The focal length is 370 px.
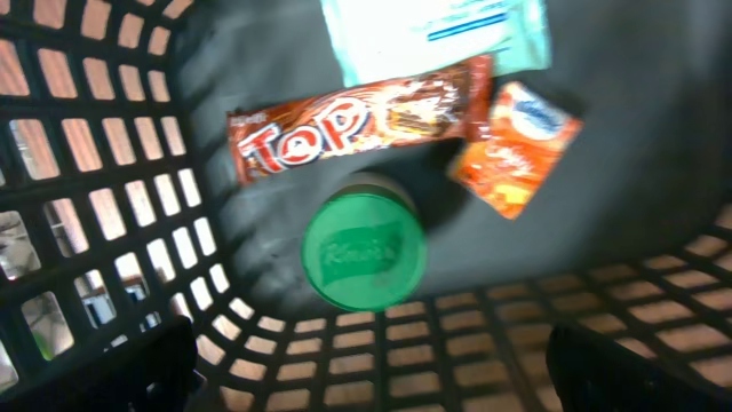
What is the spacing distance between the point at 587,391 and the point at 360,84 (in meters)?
0.20

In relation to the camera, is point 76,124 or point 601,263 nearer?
point 76,124

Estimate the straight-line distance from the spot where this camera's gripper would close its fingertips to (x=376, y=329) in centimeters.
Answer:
16.4

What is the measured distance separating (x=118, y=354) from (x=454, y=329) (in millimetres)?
199

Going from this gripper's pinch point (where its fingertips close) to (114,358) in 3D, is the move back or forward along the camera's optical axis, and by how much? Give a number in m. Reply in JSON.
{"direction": "back", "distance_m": 0.024}

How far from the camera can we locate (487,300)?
254 mm

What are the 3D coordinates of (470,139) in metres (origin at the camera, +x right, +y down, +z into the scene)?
(0.064, -0.042, 0.233)

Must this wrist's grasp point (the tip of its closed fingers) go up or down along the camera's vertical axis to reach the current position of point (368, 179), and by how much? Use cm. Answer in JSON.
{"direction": "up", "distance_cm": 5.1}

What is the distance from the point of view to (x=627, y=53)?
0.24 m

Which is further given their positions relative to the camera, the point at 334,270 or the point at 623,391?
the point at 334,270

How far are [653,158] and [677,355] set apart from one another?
0.439 feet

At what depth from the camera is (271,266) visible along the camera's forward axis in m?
0.29

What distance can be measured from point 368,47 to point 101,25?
14.8 cm

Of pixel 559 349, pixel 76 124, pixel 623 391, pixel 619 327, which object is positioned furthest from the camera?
pixel 619 327

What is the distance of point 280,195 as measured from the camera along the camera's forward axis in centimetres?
27.6

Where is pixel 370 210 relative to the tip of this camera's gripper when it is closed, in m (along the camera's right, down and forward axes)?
(0.002, -0.032, 0.092)

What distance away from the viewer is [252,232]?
11.10 inches

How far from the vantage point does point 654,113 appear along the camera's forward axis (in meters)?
0.25

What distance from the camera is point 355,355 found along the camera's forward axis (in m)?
0.23

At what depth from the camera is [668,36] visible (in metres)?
0.23

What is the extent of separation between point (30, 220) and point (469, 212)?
24.3cm

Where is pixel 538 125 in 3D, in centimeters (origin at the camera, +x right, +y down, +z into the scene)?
(10.5, -5.0, 22.8)

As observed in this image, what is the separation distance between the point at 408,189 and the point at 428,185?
14mm

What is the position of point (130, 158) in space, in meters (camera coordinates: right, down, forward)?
(-0.137, -0.028, 0.212)

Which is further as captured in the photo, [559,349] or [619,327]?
[619,327]

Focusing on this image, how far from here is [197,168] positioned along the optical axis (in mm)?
261

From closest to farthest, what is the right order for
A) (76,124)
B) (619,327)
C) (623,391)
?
1. (623,391)
2. (76,124)
3. (619,327)
